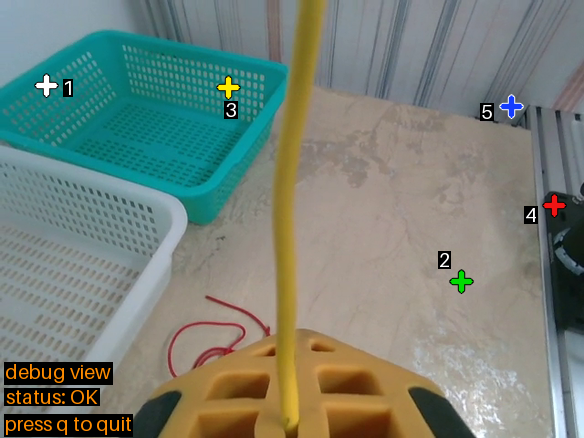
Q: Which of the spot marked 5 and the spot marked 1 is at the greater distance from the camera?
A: That would be the spot marked 5.
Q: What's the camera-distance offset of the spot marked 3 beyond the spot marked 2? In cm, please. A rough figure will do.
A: Around 14 cm, I think.
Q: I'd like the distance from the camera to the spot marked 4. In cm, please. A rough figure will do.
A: 47 cm from the camera.
